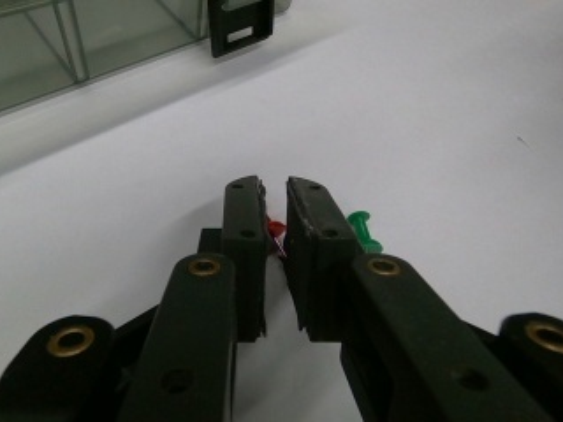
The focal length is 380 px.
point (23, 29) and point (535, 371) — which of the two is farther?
point (23, 29)

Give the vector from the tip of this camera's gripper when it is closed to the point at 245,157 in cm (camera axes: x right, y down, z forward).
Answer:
(-1.2, -2.0, 1.4)

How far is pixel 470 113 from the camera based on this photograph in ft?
0.541

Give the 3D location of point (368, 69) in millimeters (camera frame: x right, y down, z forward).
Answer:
(36, -60, 164)

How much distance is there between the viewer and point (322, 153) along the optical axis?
0.135 m

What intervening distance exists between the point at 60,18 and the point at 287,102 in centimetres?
7.8

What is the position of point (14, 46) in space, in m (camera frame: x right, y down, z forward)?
(-0.073, -0.045, 0.098)

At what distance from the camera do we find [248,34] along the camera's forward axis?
146mm

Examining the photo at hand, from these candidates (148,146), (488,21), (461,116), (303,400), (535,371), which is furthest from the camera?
(488,21)

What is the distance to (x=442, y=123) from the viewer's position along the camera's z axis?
157 millimetres

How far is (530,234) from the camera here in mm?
140

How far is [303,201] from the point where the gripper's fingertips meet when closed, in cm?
2.8

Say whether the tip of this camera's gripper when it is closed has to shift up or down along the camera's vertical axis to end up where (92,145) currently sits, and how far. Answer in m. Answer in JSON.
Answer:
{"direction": "up", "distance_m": 0.023}

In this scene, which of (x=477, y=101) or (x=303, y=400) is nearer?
(x=303, y=400)

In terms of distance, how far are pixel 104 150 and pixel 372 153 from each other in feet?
0.299

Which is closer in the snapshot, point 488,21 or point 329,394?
point 329,394

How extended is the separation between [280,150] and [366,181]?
0.103 ft

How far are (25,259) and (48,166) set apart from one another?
3.0cm

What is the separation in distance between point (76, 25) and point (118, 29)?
1.4cm

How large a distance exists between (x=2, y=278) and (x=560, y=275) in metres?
0.168

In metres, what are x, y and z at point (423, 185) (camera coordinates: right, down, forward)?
(0.049, -0.009, 0.139)

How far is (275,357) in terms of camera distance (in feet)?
0.321

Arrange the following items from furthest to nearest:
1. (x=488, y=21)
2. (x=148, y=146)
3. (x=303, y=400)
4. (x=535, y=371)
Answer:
(x=488, y=21) > (x=148, y=146) > (x=303, y=400) > (x=535, y=371)

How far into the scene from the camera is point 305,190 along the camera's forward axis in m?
0.089

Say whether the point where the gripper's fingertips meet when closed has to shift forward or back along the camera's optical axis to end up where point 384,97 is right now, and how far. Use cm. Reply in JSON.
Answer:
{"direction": "forward", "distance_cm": 4.5}

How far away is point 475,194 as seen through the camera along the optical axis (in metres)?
0.143

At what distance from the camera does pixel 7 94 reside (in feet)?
0.354
